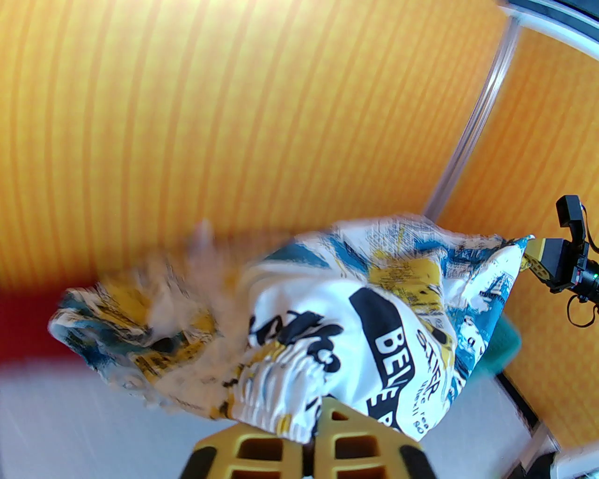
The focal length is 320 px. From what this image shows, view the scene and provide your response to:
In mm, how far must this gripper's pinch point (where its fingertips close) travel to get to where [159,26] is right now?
484

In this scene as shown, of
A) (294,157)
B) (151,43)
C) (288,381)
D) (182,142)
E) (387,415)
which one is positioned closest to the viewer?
(288,381)

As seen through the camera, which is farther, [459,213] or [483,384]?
[459,213]

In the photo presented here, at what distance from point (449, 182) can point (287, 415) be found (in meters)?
0.926

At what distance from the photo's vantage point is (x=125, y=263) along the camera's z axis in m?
0.576

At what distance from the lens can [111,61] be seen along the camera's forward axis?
329 mm

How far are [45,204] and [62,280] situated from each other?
0.190m

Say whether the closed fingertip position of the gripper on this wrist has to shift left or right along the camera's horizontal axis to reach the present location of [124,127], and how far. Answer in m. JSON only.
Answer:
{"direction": "left", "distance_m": 0.272}

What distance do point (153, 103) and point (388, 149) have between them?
1.708ft

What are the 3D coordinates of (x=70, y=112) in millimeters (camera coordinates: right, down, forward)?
(-353, -211, 342)

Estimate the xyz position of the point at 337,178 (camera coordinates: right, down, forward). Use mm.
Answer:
(85, -155, 684)

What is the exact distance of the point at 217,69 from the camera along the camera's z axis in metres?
0.421

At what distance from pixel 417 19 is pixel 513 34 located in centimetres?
38.5

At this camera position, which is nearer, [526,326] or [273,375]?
[273,375]

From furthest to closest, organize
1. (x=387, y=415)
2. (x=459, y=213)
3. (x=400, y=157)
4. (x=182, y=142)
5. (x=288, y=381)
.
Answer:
(x=459, y=213) → (x=400, y=157) → (x=182, y=142) → (x=387, y=415) → (x=288, y=381)

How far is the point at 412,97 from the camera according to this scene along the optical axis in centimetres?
61.1

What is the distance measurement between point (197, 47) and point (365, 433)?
0.503 meters

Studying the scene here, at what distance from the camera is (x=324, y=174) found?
661 millimetres

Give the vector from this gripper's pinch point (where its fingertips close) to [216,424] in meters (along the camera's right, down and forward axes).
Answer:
(-0.122, 0.228, 0.327)

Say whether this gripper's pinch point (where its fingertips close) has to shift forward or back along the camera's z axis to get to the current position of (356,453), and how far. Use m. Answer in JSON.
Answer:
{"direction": "back", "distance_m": 0.023}

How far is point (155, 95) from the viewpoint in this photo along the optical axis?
0.402 meters

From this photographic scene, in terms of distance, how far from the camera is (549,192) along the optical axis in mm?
573

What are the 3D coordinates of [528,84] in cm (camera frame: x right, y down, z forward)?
(61.7, -44.1, 56.1)

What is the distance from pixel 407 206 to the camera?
869 mm

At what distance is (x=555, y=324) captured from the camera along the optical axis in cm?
55.1

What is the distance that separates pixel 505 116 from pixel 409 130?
12.43 inches

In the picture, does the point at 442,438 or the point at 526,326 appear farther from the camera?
the point at 526,326
